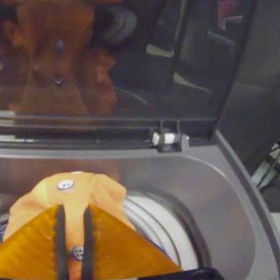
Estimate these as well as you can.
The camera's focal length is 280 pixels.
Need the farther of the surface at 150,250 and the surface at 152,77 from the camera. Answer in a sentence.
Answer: The surface at 152,77 is deeper.
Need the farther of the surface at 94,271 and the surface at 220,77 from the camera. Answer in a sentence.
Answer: The surface at 220,77 is deeper.
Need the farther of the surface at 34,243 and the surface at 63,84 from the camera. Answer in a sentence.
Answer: The surface at 63,84 is deeper.
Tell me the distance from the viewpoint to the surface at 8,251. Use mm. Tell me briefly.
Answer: 92 mm or so.
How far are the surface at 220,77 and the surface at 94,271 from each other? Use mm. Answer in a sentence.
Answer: I get 249 mm.
